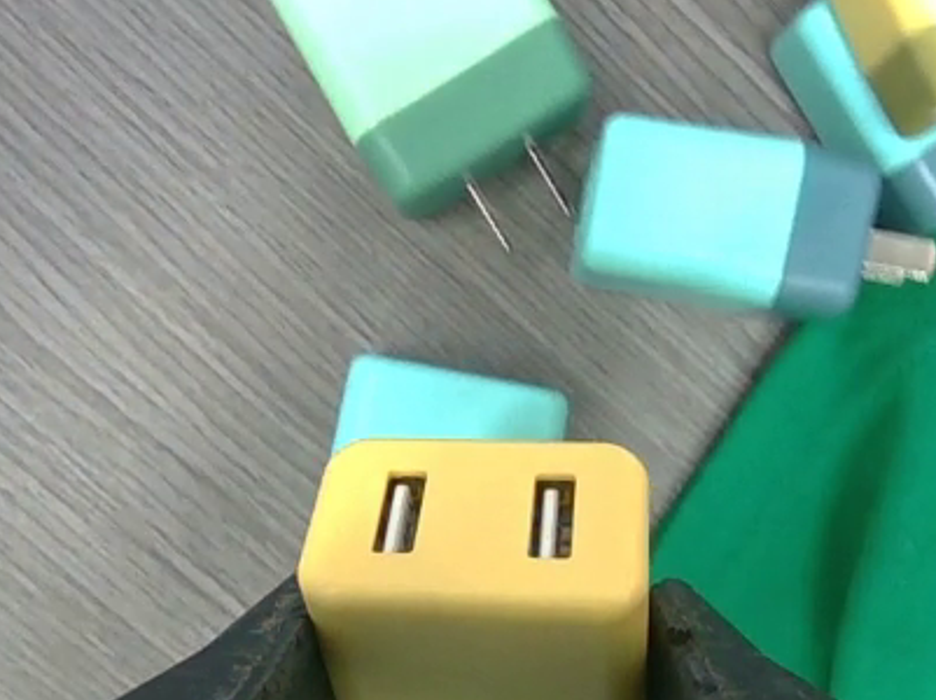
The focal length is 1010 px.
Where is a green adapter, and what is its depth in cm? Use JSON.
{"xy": [414, 8], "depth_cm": 16.6}
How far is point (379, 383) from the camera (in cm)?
17.5
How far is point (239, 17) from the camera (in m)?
0.190
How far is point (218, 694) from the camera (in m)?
0.098
